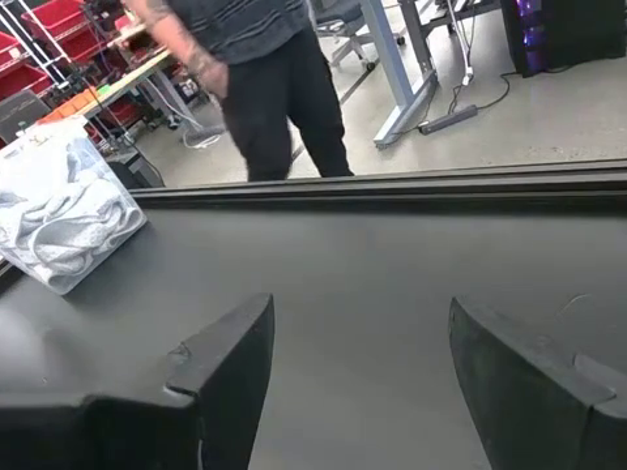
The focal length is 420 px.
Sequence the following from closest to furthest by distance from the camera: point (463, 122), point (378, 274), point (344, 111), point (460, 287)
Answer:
1. point (460, 287)
2. point (378, 274)
3. point (463, 122)
4. point (344, 111)

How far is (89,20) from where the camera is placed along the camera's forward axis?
371.2 centimetres

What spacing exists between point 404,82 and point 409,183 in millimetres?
2183

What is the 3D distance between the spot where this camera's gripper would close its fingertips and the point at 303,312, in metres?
0.21

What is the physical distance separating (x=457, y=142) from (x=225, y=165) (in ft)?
5.80

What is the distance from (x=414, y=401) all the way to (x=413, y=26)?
2752 millimetres

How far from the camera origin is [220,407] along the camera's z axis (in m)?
0.07

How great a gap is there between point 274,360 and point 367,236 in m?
0.12

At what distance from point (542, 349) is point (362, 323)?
0.693ft

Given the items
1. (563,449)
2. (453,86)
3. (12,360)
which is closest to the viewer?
(563,449)

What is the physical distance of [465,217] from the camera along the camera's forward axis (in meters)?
0.31

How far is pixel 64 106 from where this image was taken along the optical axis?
2947 millimetres

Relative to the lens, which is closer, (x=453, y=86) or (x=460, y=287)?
(x=460, y=287)

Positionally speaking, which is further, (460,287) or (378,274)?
(378,274)

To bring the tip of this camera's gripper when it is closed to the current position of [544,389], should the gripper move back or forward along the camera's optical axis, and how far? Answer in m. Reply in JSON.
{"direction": "back", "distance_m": 0.042}

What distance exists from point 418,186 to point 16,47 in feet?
14.14

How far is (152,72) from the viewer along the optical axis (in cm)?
334.7

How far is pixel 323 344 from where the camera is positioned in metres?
0.28

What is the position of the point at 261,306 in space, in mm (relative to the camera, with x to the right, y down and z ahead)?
(-11, 16, 95)

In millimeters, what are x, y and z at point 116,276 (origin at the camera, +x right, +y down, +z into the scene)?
(-231, 49, 502)

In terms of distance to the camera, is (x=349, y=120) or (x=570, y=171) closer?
(x=570, y=171)

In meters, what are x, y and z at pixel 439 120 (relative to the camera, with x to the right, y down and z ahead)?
(0.646, -0.584, 2.143)

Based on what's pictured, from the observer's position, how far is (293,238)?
397mm

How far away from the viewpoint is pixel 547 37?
6.546ft

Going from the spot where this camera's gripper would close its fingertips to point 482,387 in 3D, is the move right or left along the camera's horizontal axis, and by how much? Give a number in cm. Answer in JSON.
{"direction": "right", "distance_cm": 2.1}

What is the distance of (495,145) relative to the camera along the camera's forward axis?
1.83 meters

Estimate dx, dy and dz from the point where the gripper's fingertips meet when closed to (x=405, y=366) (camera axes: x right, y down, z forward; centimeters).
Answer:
(4.0, 5.6, 13.3)
